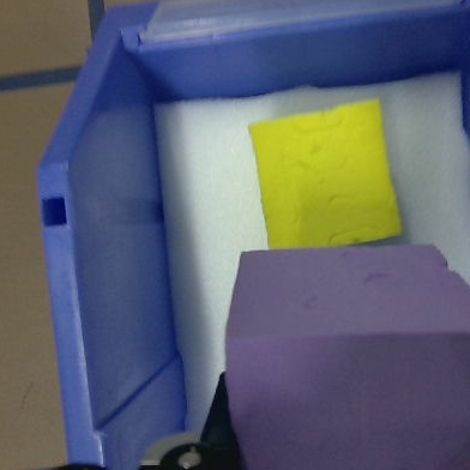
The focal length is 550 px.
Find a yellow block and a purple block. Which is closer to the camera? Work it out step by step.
Yellow block: at (325, 188), depth ~ 24.3 cm
Purple block: at (365, 368), depth ~ 11.3 cm
Compare the depths: 11.3 < 24.3
Closer to the camera: purple block
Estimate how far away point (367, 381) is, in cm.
11.4
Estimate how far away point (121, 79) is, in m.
0.264
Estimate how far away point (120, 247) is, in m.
0.246
